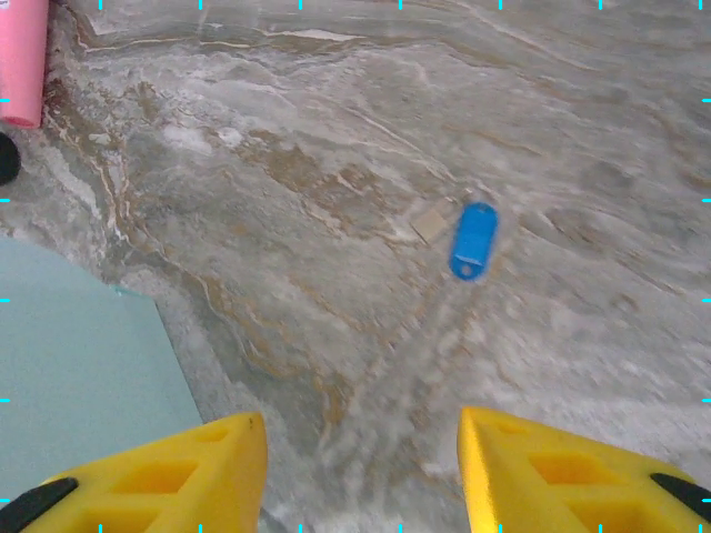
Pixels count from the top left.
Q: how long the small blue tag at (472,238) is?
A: Based on the photo, the length of the small blue tag at (472,238) is estimated at 0.049 m.
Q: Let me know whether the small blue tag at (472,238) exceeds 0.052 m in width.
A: No.
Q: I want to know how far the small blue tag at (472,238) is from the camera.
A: The small blue tag at (472,238) has a depth from the camera of 0.263 m.
